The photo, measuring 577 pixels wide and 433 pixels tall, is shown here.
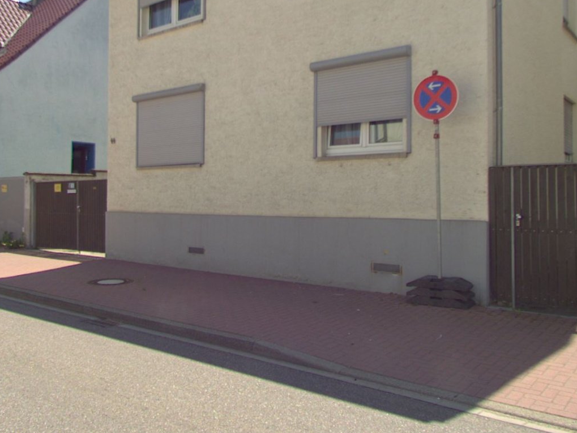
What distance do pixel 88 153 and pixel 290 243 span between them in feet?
45.8

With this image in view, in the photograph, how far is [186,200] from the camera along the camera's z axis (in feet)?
35.7

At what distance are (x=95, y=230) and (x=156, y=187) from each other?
8.66 ft

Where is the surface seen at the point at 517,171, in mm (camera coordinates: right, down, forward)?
(2851, -558, 7424)

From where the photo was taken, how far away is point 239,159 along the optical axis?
10.1 m

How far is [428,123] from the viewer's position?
800cm

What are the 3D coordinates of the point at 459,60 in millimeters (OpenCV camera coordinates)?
(2262, -2030, 7730)

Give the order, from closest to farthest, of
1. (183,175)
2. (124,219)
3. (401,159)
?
(401,159) < (183,175) < (124,219)

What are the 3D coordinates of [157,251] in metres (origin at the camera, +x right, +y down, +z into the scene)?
(-2.68, 0.71, 11.32)

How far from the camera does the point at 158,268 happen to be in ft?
36.5

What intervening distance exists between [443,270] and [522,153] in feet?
7.51

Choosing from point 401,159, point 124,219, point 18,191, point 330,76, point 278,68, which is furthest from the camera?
point 18,191

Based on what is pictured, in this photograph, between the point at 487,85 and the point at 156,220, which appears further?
the point at 156,220

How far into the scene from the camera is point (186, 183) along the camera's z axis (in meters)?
10.9

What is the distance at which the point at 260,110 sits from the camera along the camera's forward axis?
9.79 metres

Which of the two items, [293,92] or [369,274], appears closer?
[369,274]

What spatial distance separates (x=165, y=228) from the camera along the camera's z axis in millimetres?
11173

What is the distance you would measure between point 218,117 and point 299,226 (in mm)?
2649

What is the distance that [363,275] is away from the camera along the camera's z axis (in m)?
8.64

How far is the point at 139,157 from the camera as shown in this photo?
11686mm

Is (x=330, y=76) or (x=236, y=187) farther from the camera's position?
(x=236, y=187)

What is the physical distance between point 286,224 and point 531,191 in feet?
12.1

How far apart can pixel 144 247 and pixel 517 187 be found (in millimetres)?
7229
